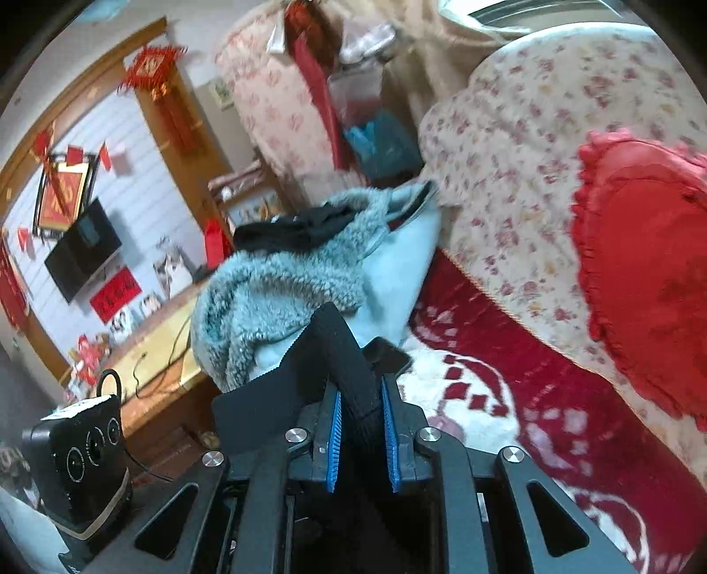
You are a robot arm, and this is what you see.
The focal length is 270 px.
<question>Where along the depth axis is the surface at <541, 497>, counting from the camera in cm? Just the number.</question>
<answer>4.7</answer>
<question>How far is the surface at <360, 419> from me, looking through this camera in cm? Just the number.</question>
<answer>9.5</answer>
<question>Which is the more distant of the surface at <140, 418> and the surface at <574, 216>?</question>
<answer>surface at <140, 418></answer>
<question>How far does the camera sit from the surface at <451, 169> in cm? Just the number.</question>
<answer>59.9</answer>
